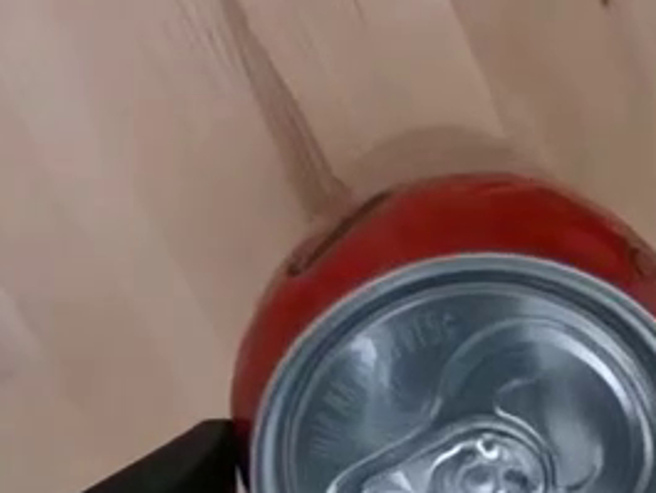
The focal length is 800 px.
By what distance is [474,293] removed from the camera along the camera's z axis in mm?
90

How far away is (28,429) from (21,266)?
4.8 cm

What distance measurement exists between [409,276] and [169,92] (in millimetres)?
133

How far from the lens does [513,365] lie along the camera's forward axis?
91mm

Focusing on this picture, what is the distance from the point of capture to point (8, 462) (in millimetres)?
234

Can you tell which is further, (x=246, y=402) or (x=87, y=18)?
(x=87, y=18)

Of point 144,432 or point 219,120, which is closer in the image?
point 219,120

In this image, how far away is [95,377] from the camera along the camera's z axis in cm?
22.6

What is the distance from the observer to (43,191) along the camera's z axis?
0.216m

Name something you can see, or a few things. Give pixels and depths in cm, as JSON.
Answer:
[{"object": "upright red can", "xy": [474, 469], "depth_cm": 9.3}]

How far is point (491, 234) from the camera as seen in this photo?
91mm

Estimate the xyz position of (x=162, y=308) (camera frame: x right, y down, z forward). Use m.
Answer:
(-0.044, 0.017, 0.219)

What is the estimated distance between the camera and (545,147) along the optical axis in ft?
0.655

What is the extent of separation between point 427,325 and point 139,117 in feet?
0.451

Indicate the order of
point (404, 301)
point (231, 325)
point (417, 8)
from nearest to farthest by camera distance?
point (404, 301), point (417, 8), point (231, 325)

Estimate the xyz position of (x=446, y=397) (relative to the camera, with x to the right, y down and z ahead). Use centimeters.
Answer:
(1.4, 1.8, 9.2)

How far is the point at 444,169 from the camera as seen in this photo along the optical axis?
0.668ft
